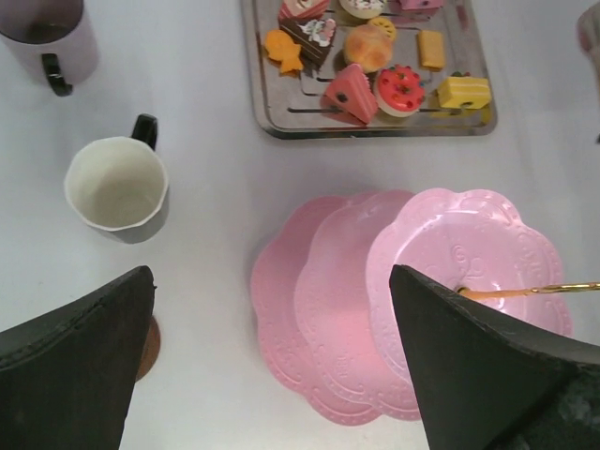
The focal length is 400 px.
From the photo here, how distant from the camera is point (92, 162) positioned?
350mm

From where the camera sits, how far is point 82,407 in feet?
0.30

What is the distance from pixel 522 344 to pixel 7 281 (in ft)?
1.52

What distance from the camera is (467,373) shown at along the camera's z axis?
9.3cm

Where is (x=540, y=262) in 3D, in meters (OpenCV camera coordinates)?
(0.174, 0.027, 0.302)

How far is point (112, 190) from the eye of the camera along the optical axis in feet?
1.35

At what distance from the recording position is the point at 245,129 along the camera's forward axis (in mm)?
495

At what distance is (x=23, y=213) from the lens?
0.41m

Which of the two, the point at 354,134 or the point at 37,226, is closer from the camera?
the point at 37,226

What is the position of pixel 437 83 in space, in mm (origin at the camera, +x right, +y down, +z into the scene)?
(196, -202, 588)

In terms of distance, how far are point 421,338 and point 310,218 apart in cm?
35.0

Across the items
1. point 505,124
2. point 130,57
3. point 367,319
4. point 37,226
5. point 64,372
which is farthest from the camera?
point 505,124

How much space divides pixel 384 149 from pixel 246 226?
214 mm

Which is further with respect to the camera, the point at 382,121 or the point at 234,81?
the point at 382,121

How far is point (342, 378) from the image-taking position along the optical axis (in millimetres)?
352

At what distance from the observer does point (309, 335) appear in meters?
0.35

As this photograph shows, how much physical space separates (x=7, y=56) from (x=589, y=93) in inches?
32.34
